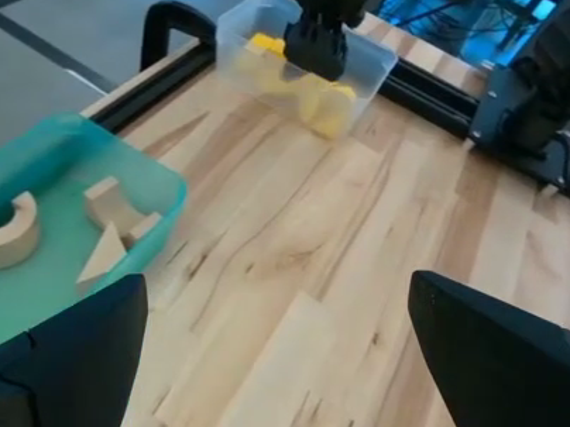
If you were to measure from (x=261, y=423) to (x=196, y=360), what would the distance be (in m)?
0.06

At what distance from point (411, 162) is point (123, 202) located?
327 mm

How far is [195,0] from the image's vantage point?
219.8 cm

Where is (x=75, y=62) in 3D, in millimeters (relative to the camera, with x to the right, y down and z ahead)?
(-811, -585, 1687)

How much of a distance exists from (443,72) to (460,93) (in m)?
0.06

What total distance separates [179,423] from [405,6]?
8.561 feet

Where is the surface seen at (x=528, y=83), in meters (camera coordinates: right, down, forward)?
(0.333, -0.179, 0.666)

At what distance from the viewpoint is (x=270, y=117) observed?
1.680 feet

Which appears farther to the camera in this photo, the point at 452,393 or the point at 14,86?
the point at 14,86

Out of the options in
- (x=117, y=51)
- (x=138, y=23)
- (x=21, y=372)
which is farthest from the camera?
(x=138, y=23)

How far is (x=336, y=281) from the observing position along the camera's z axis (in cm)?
40.5

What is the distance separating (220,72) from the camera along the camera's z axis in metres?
0.52

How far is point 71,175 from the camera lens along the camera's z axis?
0.38m

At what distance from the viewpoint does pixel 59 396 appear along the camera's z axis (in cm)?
6.3

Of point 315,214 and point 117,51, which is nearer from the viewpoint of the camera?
point 315,214

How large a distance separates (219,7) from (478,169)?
198.2cm

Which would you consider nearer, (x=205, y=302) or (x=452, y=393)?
(x=452, y=393)

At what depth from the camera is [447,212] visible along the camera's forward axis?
50.4cm

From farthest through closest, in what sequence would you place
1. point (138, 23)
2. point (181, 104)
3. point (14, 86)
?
point (138, 23)
point (14, 86)
point (181, 104)

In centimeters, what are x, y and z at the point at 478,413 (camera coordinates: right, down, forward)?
(3.4, 3.6, 8.5)

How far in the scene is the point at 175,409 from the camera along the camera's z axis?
300 mm

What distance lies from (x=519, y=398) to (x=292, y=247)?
0.34 m

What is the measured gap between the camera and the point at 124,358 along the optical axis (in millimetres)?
88
